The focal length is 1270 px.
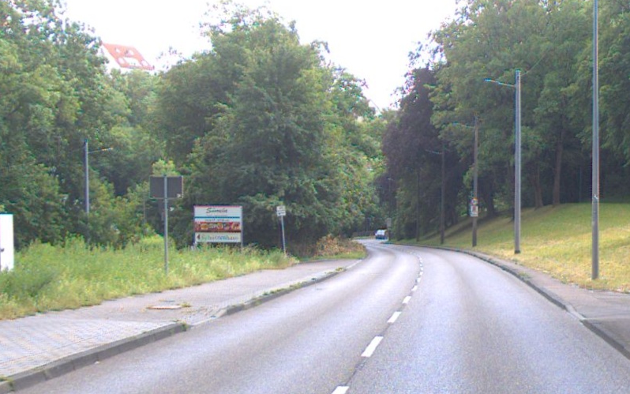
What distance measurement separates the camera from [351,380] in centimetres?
1346

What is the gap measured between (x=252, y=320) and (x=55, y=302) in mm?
3695

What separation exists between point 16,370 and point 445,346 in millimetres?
5868

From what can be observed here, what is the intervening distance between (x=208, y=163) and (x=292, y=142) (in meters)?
7.93

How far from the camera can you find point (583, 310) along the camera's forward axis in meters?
24.0

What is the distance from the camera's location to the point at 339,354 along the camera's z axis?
1669cm

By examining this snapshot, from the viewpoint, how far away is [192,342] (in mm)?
19420

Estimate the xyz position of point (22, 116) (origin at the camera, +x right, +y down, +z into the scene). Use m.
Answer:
(-16.68, -4.38, 77.05)

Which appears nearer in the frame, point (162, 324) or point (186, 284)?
point (162, 324)

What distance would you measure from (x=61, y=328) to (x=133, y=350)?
313 cm

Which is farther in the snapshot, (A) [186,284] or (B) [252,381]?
(A) [186,284]

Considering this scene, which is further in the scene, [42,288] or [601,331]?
[42,288]

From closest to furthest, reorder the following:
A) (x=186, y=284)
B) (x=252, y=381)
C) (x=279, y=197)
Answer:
(x=252, y=381), (x=186, y=284), (x=279, y=197)

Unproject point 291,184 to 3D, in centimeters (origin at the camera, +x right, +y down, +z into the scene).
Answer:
(-127, -66, 7359)

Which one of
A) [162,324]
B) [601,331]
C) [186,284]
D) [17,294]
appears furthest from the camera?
[186,284]

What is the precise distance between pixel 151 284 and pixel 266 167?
4183 cm

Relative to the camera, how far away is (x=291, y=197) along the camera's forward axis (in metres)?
74.8

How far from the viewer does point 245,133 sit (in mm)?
75150

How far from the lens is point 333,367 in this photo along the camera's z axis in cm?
1487

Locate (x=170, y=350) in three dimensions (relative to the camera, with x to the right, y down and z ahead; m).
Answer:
(-1.96, 2.02, 17.98)

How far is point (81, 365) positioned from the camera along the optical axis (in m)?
15.3

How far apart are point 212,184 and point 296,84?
7612mm

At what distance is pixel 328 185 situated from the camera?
244ft
